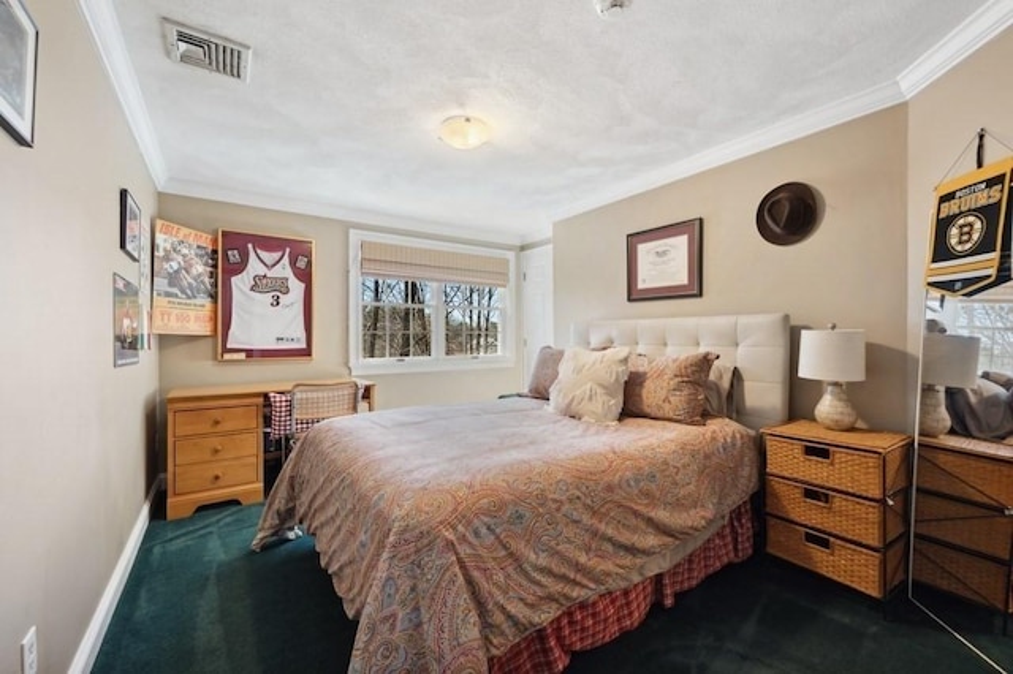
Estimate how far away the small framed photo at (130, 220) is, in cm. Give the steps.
Edge pixels: (130, 193), (131, 259)
Physical span ≈ 35.8 cm
Span in the image = √((131 − 130)² + (259 − 193)²) = 66 px
Focal length ≈ 430 px
Depth = focal length × physical span ÷ span in the image = 430 × 35.8 ÷ 66 = 233.2 cm
